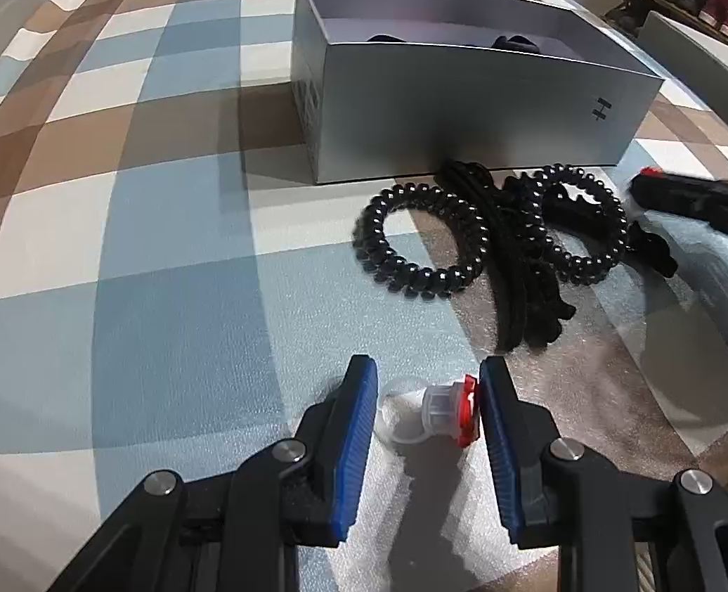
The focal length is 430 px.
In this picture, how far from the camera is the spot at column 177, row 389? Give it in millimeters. 123 millimeters
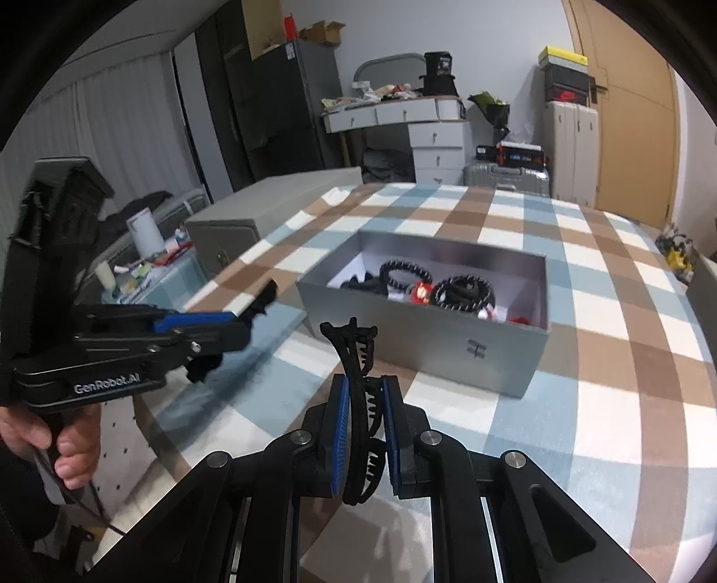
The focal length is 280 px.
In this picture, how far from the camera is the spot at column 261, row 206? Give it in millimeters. 516 millimeters
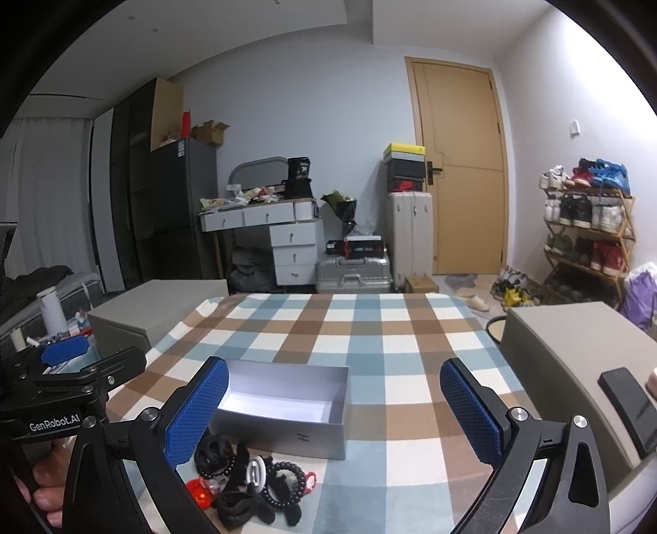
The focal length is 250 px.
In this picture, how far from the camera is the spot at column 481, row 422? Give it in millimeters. 67 millimeters
